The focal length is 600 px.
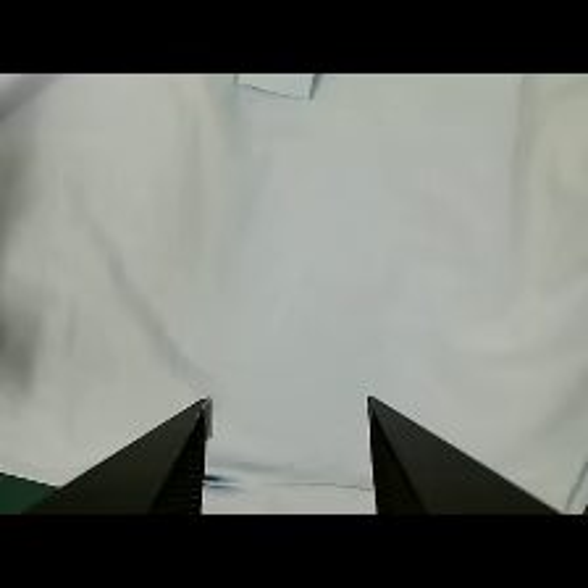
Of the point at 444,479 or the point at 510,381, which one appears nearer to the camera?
the point at 444,479

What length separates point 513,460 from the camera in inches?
14.03

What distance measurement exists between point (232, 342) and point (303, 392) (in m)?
0.06

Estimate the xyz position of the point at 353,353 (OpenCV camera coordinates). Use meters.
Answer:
(0.062, 0.017, 0.381)

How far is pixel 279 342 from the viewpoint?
1.298ft

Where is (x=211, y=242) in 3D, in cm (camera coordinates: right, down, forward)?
(-2.9, -5.6, 40.3)

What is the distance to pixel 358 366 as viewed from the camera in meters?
0.38

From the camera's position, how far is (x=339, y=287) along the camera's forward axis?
381 millimetres

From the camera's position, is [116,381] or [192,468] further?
[116,381]

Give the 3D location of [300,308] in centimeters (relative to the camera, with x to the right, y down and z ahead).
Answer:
(2.9, -1.2, 39.0)

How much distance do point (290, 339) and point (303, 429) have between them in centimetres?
5.9

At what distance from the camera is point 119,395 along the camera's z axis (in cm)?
44.8

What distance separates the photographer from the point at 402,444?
144 mm

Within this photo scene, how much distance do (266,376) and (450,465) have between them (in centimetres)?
27.6

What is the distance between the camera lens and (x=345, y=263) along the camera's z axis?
37.8 centimetres

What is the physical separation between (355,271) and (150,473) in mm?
278

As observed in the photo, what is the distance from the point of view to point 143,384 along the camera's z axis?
43.6cm

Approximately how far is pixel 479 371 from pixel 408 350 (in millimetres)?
42

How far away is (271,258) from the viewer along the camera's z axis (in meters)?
0.39

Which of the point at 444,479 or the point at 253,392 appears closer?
the point at 444,479

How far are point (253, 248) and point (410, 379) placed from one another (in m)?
0.13
